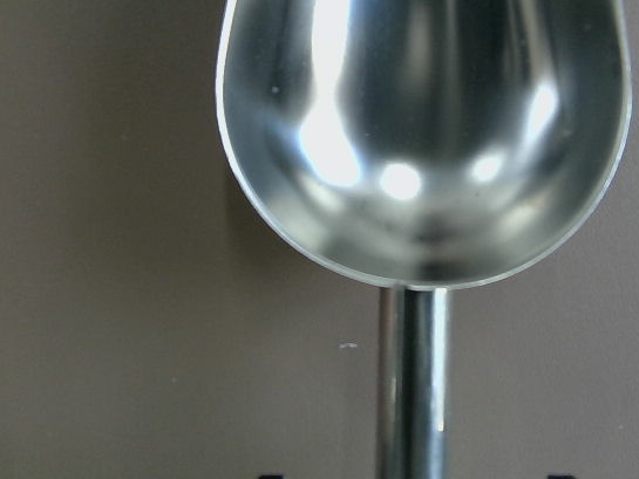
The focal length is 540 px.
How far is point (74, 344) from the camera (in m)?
0.181
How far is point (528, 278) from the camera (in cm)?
17.9
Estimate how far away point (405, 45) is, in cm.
14.9
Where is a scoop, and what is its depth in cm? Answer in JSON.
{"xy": [425, 95], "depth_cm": 14.9}
